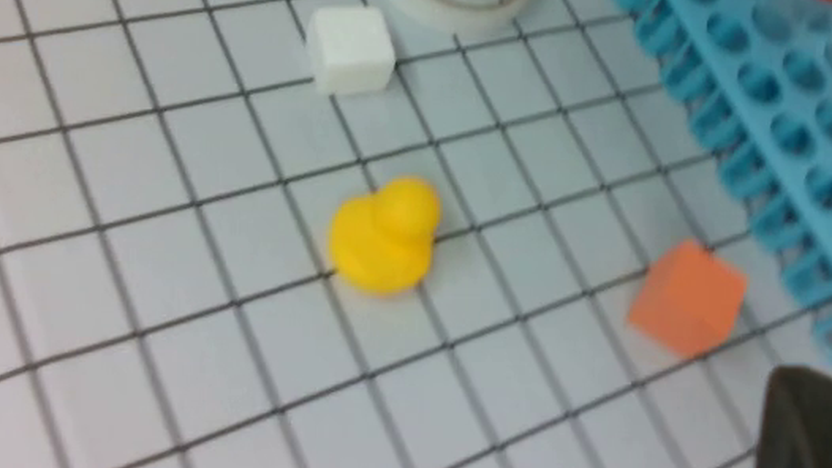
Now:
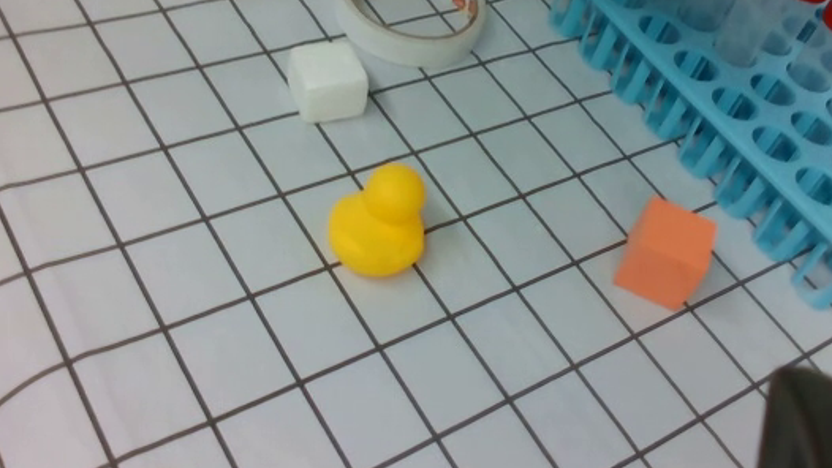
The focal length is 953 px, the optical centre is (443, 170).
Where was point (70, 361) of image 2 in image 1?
[33, 365]
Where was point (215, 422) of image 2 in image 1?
[184, 450]
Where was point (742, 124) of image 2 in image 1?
[796, 161]
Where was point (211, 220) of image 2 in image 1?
[202, 206]
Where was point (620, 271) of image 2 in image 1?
[635, 306]
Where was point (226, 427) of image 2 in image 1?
[195, 457]
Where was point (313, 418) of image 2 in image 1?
[288, 454]
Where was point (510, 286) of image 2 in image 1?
[515, 315]
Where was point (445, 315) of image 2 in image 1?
[442, 343]
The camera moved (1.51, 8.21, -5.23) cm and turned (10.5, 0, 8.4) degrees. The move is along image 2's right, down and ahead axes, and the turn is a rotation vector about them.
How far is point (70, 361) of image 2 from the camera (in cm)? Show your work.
Match in image 1: (33, 365)
Lens distortion: small
Without the rotation = (33, 365) rotated by (-10.5, 0, -8.4) degrees = (55, 619)
Disparity in y = 619 - 361 = 258 px
Pixels from centre = 619 - 170 = 449 px
Depth = (focal length * move down - pixels from centre * move ahead) / disparity = (953 * 8.21 - 449 * (-5.23)) / 258 = (7824.13 - (-2348.27)) / 258 = 10172.4 / 258 = 39.4 cm
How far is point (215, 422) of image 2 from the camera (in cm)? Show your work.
Match in image 1: (184, 450)
Lens distortion: small
Without the rotation = (184, 450) rotated by (-10.5, 0, -8.4) degrees = (224, 691)
Disparity in y = 691 - 422 = 269 px
Pixels from centre = 691 - 170 = 521 px
Depth = (focal length * move down - pixels from centre * move ahead) / disparity = (953 * 8.21 - 521 * (-5.23)) / 269 = (7824.13 - (-2724.83)) / 269 = 10548.96 / 269 = 39.2 cm
